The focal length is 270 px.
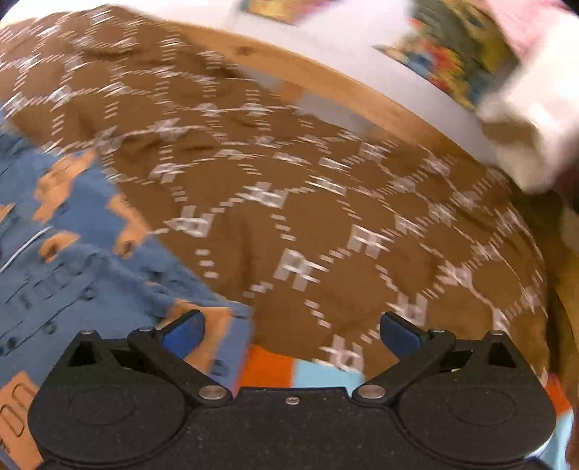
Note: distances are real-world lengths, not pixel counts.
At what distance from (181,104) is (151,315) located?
0.29 metres

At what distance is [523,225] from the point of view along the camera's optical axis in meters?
0.23

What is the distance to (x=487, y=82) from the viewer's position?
0.37 metres

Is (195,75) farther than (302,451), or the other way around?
(195,75)

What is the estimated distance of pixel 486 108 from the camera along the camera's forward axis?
0.822 ft

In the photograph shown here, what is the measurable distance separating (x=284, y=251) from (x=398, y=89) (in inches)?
16.98

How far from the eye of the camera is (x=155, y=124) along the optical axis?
0.800 ft

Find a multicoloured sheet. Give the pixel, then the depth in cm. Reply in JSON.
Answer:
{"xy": [285, 368], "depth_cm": 16.0}

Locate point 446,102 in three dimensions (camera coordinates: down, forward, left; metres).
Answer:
(-0.293, 0.415, -0.305)

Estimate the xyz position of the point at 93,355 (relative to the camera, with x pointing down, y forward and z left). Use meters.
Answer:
(0.034, 0.063, 0.063)

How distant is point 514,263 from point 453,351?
237 mm

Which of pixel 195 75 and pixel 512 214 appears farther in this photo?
pixel 195 75

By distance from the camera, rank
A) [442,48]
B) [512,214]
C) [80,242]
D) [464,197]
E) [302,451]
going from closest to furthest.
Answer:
[302,451] < [80,242] < [512,214] < [464,197] < [442,48]

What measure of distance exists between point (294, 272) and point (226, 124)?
244 mm

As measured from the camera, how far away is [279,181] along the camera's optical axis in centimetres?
24.1

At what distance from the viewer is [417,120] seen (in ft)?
1.29

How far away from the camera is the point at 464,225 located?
0.28m

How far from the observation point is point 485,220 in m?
0.27
